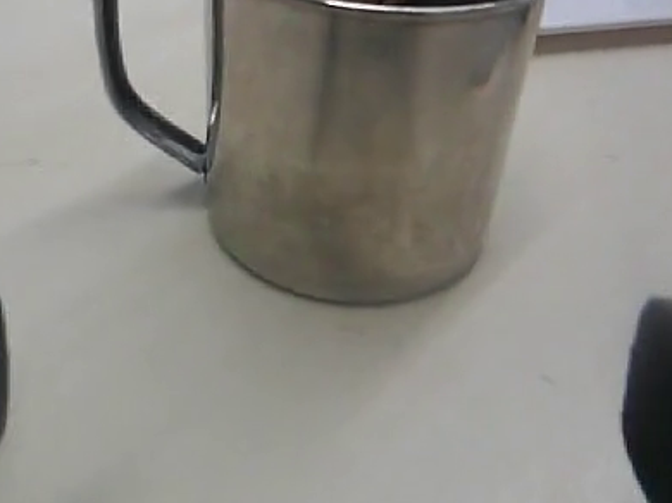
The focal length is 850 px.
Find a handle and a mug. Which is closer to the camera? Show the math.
Handle: at (147, 121), depth ~ 21.6 cm
Mug: at (350, 155), depth ~ 17.7 cm
Comparison: 17.7 < 21.6
Answer: mug
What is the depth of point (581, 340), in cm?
19.8
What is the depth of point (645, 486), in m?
0.114
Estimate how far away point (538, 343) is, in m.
0.196
